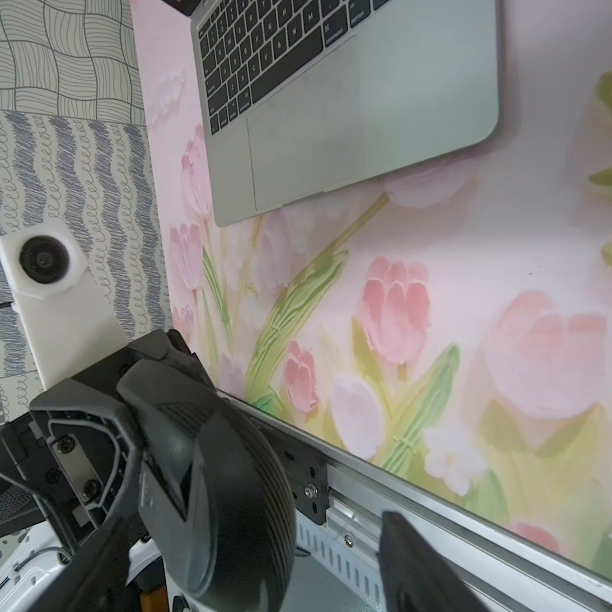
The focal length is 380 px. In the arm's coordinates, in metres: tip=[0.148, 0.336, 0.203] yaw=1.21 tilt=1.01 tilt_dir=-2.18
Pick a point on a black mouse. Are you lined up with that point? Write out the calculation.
Black mouse: at (229, 505)
Where the gripper would land if lowered vertically: (253, 536)
Gap right in the image ≈ -0.004 m
Gap up in the image ≈ 0.008 m
Image right, in the arm's axes = (cos(yaw), sin(yaw)) = (cos(1.21), sin(1.21)) = (0.353, 0.936)
Image up, in the arm's axes = (-sin(yaw), cos(yaw)) = (-0.936, 0.353)
Move = gap right * image right + gap up * image up = -0.004 * (0.353, 0.936) + 0.008 * (-0.936, 0.353) = (-0.009, -0.001) m
New position = tip + move = (0.148, 0.336) + (-0.009, -0.001) = (0.139, 0.335) m
Distance to move = sqrt((-0.009)^2 + (-0.001)^2) = 0.009 m
Lined up (within 0.02 m)? 0.009 < 0.02, so yes
